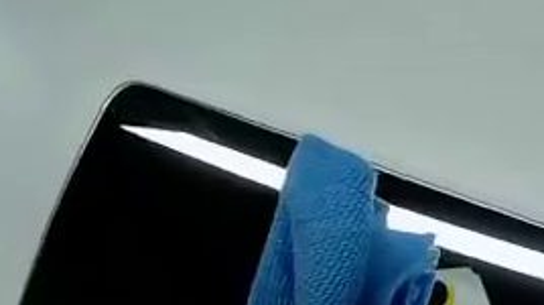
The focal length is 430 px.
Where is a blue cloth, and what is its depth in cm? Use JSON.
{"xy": [337, 279], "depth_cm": 9.8}
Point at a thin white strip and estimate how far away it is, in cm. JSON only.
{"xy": [476, 245], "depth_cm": 12.7}
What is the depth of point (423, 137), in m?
0.150
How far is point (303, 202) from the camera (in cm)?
10.9
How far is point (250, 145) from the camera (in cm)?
16.4
